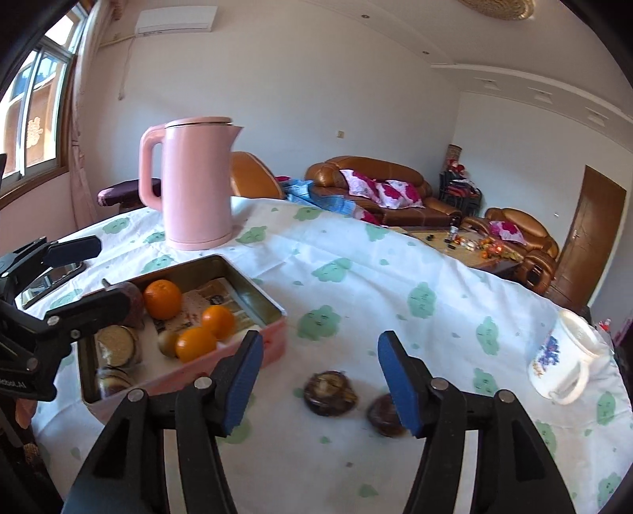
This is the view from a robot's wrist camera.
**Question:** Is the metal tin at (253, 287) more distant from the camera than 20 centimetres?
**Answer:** yes

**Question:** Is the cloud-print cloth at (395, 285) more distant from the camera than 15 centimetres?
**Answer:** yes

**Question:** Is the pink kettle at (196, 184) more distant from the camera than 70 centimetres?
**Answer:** no

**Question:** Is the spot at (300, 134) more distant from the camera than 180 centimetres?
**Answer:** yes

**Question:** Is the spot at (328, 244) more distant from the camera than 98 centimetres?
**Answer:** no

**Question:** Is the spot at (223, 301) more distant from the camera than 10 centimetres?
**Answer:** yes

